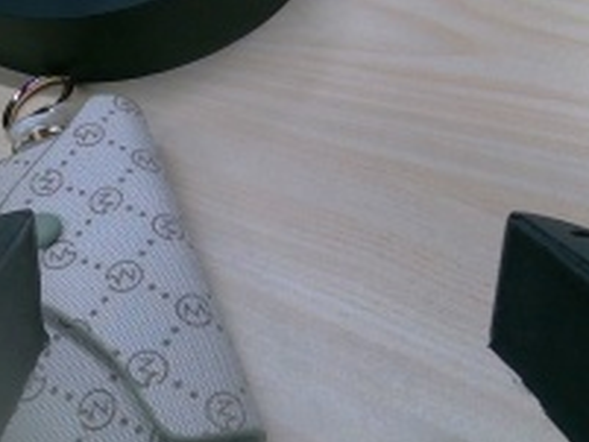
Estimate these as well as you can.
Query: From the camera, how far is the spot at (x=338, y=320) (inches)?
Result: 6.4 inches
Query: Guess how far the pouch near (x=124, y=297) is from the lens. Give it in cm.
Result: 14.0 centimetres
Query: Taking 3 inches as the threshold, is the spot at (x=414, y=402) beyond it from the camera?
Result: yes
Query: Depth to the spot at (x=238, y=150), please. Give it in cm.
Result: 19.5 centimetres
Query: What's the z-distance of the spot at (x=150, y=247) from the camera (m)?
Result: 0.149 metres
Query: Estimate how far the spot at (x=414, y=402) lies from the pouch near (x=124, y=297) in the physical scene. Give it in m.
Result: 0.070 metres
